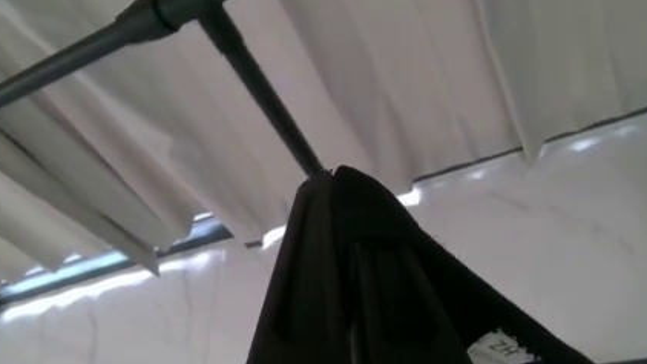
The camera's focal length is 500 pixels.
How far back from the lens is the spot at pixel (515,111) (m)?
1.370 m
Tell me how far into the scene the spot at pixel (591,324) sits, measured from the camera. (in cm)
114.9 cm
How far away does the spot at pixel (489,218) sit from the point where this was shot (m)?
1.428 m
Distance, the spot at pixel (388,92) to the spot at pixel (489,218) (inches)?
18.1 in
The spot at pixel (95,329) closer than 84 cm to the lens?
No
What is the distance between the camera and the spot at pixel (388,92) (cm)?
139.2 cm
